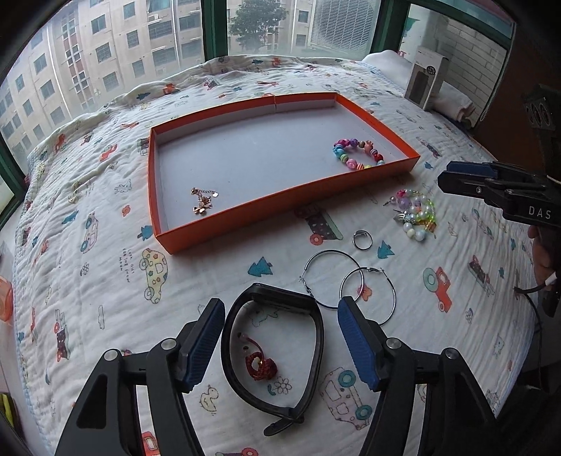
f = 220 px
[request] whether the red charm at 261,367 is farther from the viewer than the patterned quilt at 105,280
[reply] no
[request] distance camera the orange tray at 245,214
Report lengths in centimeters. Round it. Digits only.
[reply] 17
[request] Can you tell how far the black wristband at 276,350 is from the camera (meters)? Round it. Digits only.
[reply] 0.13
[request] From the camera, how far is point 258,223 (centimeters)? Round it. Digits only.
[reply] 19
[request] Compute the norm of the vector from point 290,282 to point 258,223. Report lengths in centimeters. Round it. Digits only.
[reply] 6
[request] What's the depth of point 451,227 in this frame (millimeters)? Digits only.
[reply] 198
